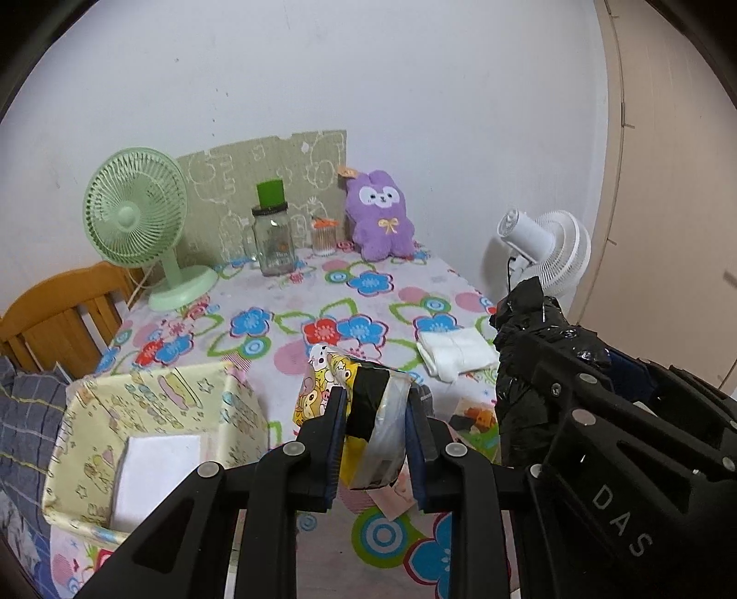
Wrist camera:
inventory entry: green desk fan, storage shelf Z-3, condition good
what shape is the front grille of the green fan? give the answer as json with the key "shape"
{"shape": "round"}

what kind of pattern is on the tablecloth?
it has a colorful print of flowers and circles on a pale background.

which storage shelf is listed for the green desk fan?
the green desk fan is listed on storage shelf Z-3.

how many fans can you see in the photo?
two fans

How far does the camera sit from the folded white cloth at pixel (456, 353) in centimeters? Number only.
31.4

